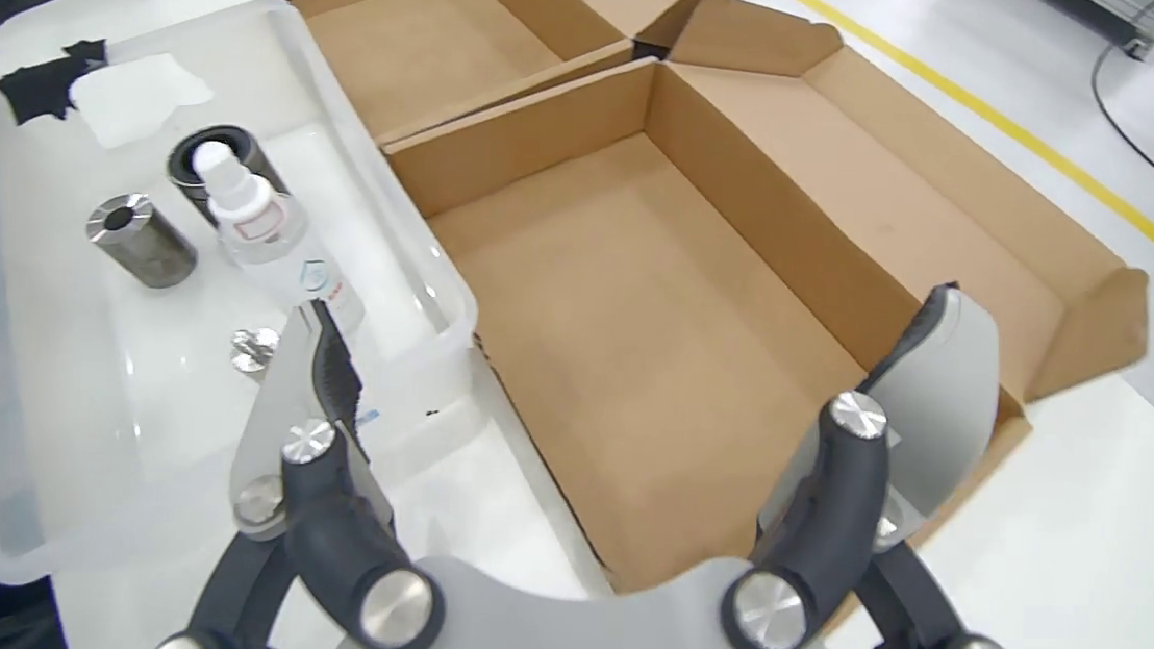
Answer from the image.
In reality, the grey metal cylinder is 0.037 meters wide.
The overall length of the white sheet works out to 0.072 meters.
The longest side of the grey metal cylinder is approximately 0.063 meters.
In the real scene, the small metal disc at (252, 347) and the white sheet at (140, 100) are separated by 0.216 meters, point to point.
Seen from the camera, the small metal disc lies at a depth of 0.248 meters.
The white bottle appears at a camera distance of 0.226 meters.
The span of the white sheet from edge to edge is 0.046 meters.
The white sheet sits 0.320 meters from the camera.
